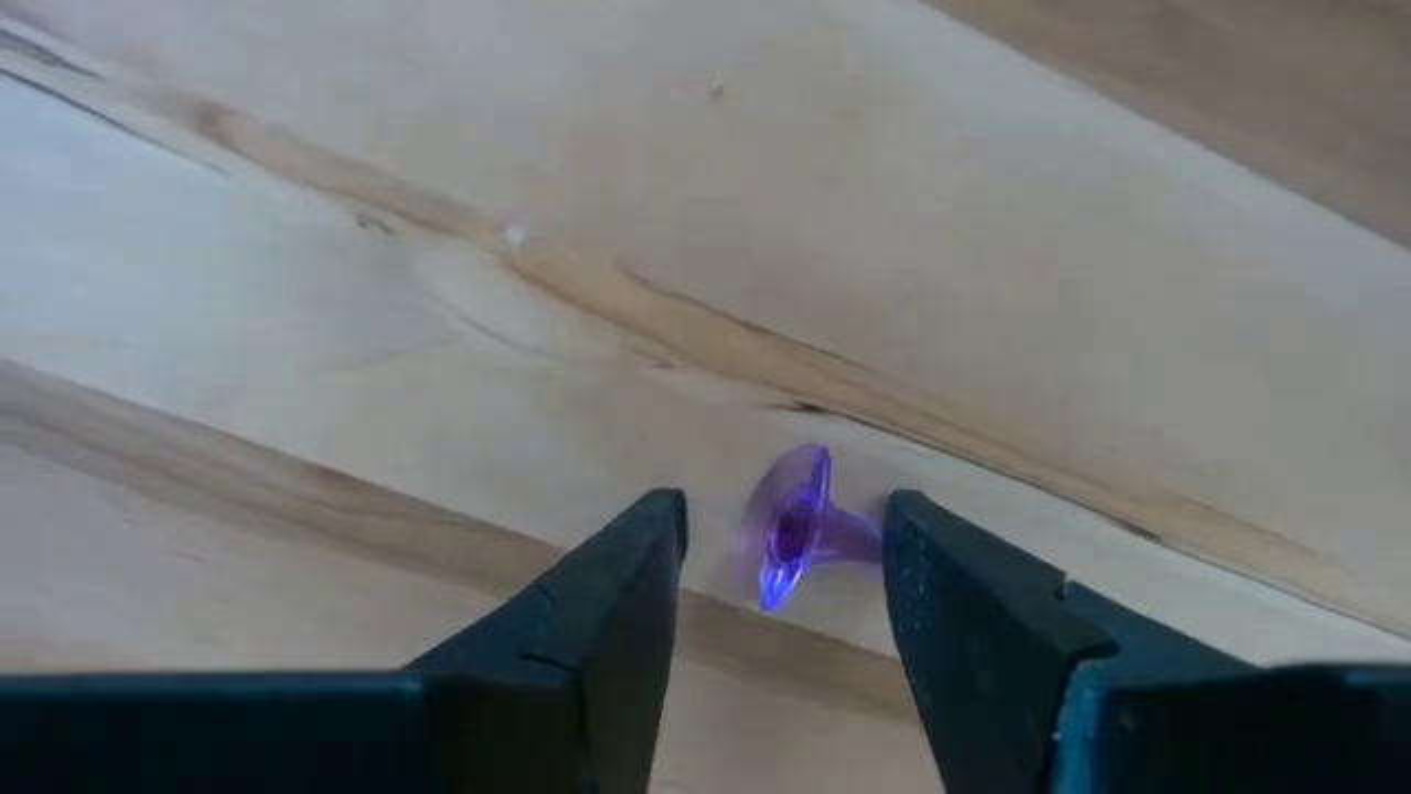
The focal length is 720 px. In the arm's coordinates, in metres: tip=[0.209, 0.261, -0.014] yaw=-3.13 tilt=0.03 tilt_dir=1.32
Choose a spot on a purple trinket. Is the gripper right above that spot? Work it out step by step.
Purple trinket: pixel (790, 526)
Going straight down, the gripper lands at: (786, 518)
Error right in the image ≈ 0.001 m
Error up in the image ≈ -0.001 m
Image right, in the arm's axes = (cos(yaw), sin(yaw)) = (cos(-3.13), sin(-3.13)) = (-1.000, -0.012)
Image up, in the arm's axes = (-sin(yaw), cos(yaw)) = (0.012, -1.000)
Move = error right * image right + error up * image up = 0.001 * (-1.000, -0.012) + (-0.001) * (0.012, -1.000) = (-0.001, 0.001) m
Target = tip + move = (0.209, 0.261) + (-0.001, 0.001) = (0.208, 0.262) m
Distance to move = sqrt((-0.001)^2 + 0.001^2) = 0.001 m
Lined up (within 0.02 m)? 0.001 < 0.02, so yes
